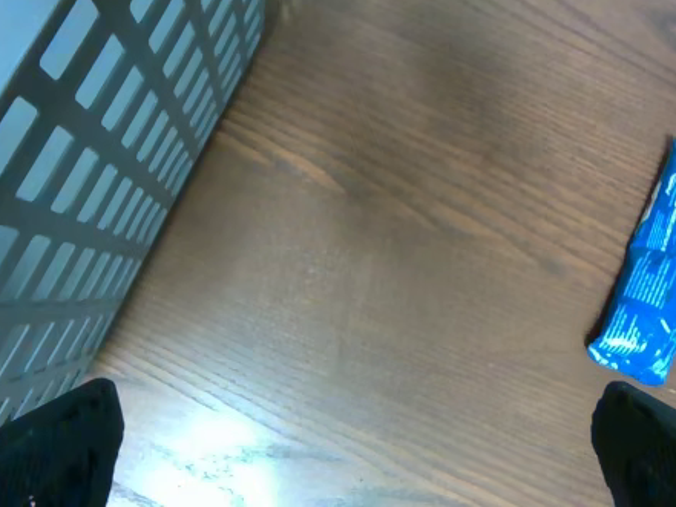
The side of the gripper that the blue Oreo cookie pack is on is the right.
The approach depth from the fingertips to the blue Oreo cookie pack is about 257 mm.
